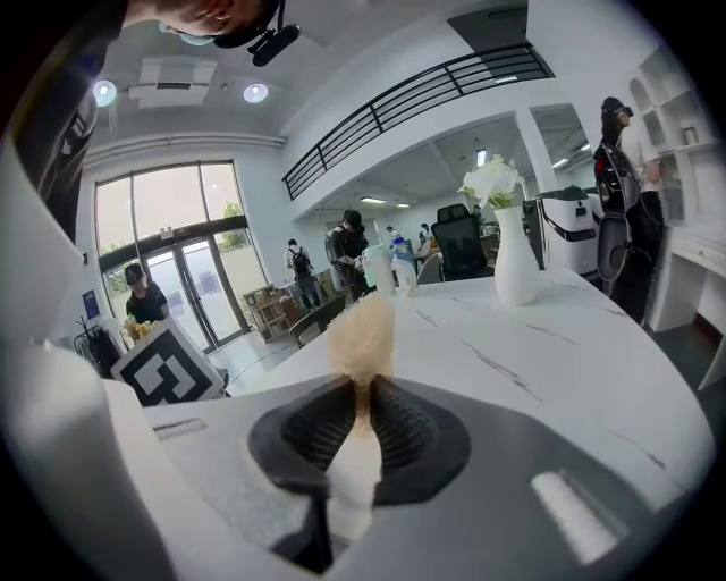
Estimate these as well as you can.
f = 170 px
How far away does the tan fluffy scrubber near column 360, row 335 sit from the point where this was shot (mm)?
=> ~107 mm.
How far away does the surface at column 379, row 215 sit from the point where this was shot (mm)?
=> ~5623 mm.
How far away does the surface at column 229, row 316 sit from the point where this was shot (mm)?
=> ~3403 mm.
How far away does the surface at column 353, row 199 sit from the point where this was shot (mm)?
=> ~4721 mm.
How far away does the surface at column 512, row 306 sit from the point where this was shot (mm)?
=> ~300 mm.
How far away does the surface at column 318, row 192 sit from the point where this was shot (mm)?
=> ~3629 mm.
